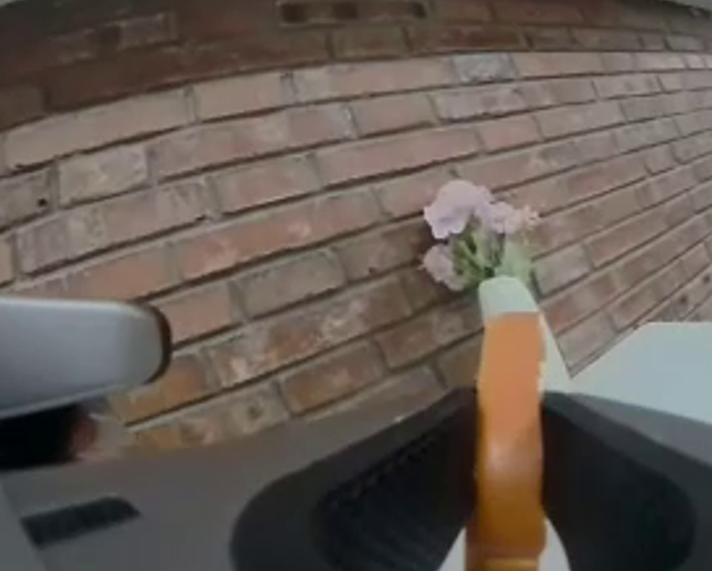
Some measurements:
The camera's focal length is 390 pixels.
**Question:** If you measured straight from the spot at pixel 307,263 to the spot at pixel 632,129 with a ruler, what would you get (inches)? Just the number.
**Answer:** 25

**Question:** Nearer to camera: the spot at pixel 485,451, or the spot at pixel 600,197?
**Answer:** spot at pixel 485,451

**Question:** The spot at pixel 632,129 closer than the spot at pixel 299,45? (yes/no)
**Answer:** no

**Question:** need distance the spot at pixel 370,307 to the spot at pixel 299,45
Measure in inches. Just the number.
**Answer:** 14

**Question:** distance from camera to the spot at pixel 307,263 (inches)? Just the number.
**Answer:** 19

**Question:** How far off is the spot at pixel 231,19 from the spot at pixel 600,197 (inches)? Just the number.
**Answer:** 24

